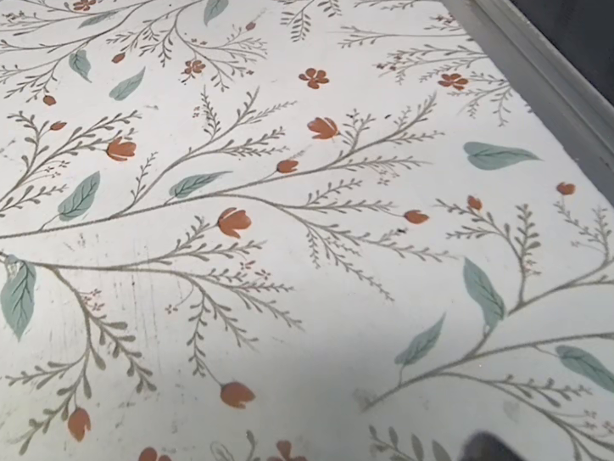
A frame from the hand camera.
Could you estimate how far pixel (x=56, y=443) is from the camera? Reply in plain English. -> The range from the camera to pixel (x=56, y=443) is 199 mm.
What's the distance to pixel (x=58, y=158) from the camera position? Reply in plain English. -> The distance between the camera and pixel (x=58, y=158) comes out to 277 mm.
distance from camera to pixel (x=125, y=70)? Reply in plain English. -> Seen from the camera, pixel (x=125, y=70) lies at a depth of 322 mm.
Hey, which is nearer the camera, pixel (x=291, y=306) or pixel (x=281, y=73)? Reply in plain English. -> Checking pixel (x=291, y=306) against pixel (x=281, y=73), the one with less depth is pixel (x=291, y=306).
Camera distance of pixel (x=548, y=262)? Reply in plain English. -> Pixel (x=548, y=262) is at a depth of 265 mm.
Pixel (x=2, y=42) is how far from the camera? Reply in plain English. -> Pixel (x=2, y=42) sits 332 mm from the camera.
